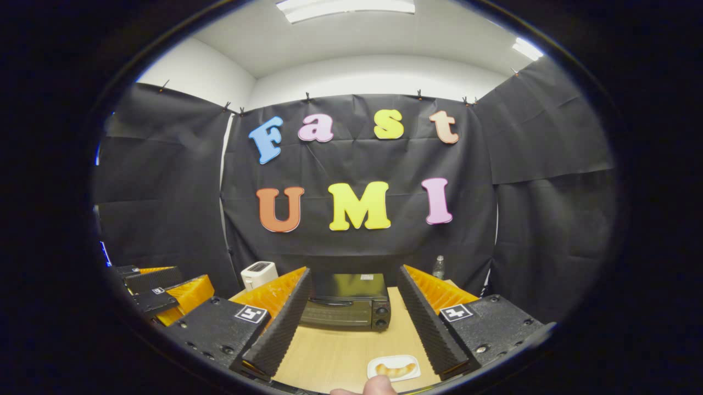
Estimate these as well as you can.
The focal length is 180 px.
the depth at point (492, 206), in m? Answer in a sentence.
From the viewpoint of this photo, point (492, 206) is 0.909 m away.

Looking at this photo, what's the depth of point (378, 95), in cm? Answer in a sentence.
The camera is separated from point (378, 95) by 105.4 cm.

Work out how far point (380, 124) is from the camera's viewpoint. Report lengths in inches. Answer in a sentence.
Point (380, 124) sits 40.8 in from the camera.

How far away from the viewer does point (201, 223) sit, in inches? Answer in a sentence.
The depth of point (201, 223) is 29.0 in.

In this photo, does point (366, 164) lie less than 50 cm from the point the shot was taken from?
No.

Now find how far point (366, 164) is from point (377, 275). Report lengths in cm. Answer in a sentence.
Measured point to point, point (377, 275) and point (366, 164) are 68.9 cm apart.

